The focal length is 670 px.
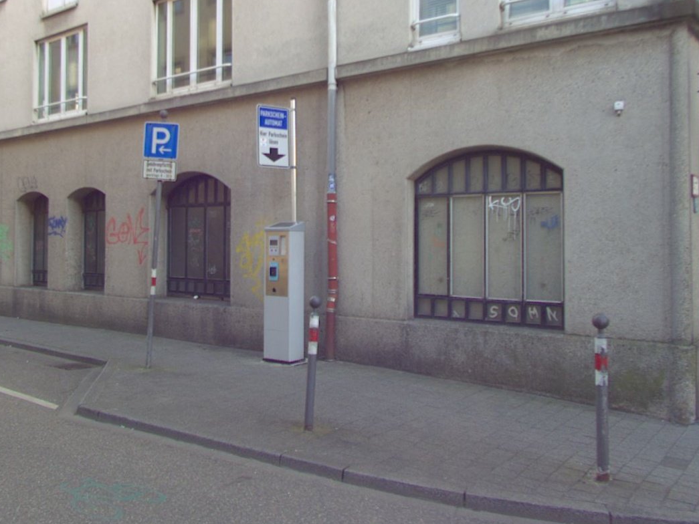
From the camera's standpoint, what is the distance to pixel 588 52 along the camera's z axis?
22.2 ft

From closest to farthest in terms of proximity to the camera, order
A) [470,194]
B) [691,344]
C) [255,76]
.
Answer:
1. [691,344]
2. [470,194]
3. [255,76]

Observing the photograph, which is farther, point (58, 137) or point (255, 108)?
point (58, 137)

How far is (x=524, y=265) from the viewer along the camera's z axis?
7418mm

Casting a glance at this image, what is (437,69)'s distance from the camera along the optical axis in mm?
7558

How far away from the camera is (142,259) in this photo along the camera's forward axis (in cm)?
1018

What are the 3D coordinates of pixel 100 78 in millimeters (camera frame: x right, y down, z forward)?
(-4217, -3023, 10731)

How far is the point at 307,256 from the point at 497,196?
92.2 inches

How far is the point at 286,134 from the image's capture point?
26.9 feet

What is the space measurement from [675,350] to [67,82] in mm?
10236

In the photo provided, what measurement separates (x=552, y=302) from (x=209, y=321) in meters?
4.61

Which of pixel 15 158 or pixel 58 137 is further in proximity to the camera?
pixel 15 158

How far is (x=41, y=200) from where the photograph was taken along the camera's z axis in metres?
12.6

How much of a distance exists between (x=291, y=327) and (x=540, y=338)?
2690 mm

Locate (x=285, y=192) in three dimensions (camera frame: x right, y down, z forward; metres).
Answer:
(-0.83, -0.86, 8.52)

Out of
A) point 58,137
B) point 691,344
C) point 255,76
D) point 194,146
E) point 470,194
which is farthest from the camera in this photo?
point 58,137

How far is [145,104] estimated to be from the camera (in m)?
9.96

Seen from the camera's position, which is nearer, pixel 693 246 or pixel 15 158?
pixel 693 246

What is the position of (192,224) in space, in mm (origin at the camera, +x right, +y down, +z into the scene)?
(-2877, -669, 11998)

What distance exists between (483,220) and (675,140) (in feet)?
6.45

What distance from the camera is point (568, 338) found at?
22.6 ft

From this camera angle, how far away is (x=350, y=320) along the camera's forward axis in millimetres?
8252

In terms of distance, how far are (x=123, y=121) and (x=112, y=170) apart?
815mm
